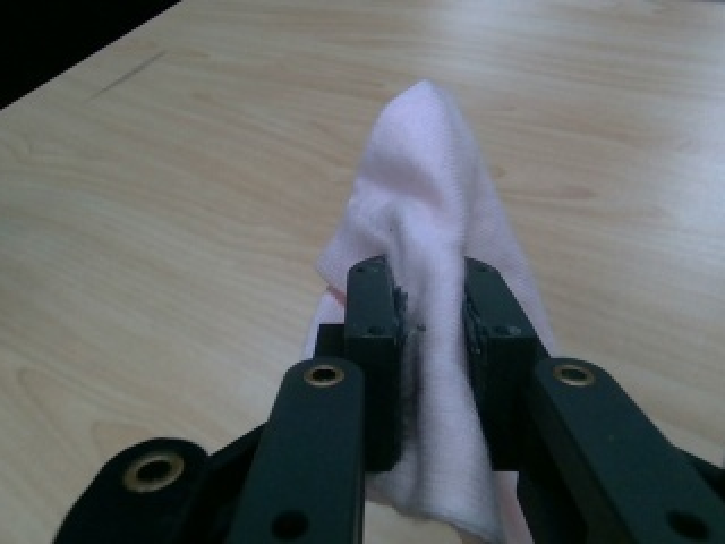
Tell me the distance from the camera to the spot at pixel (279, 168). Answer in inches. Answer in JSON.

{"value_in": 12.4}

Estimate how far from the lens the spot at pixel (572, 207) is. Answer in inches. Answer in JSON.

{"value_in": 10.0}

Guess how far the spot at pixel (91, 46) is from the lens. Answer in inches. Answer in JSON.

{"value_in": 20.7}

